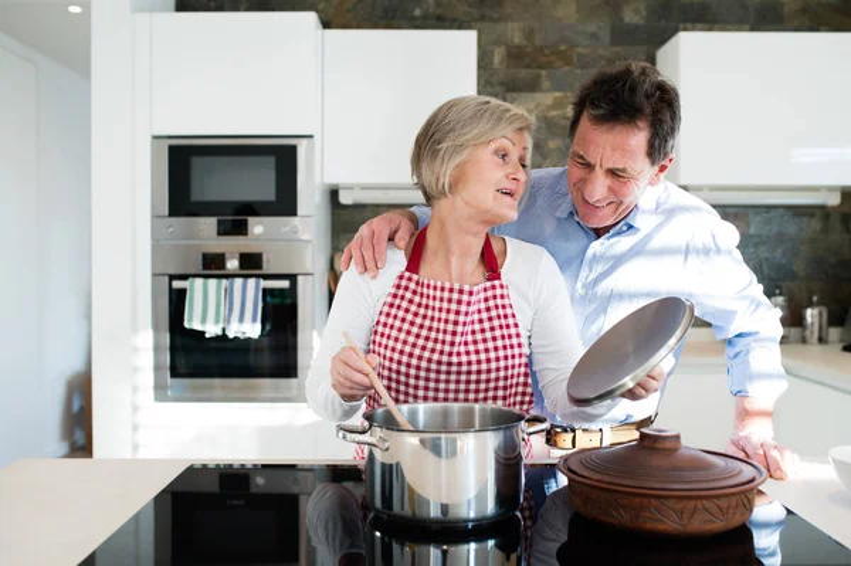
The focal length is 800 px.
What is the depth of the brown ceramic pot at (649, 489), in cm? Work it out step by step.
Edge pixels: (557, 464), (755, 497)
Real size ≈ 24.0 cm
Apparent size = √((755 - 557)² + (497 - 464)²) = 201 px
Depth = focal length · real size / apparent size = 800 · 24.0 / 201 = 95.5 cm
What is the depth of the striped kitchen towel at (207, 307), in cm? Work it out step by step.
Edge pixels: (207, 278), (207, 337)
Real size ≈ 23.2 cm
Apparent size = 337 - 278 = 59 px
Depth = focal length · real size / apparent size = 800 · 23.2 / 59 = 314.6 cm
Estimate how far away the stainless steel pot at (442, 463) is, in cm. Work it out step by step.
Edge pixels: (337, 436), (527, 436)
Real size ≈ 22.8 cm
Apparent size = 527 - 337 = 190 px
Depth = focal length · real size / apparent size = 800 · 22.8 / 190 = 96.0 cm
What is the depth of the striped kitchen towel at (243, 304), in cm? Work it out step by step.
Edge pixels: (244, 278), (242, 338)
Real size ≈ 24.0 cm
Apparent size = √((244 - 242)² + (338 - 278)²) = 60 px
Depth = focal length · real size / apparent size = 800 · 24.0 / 60 = 320.0 cm
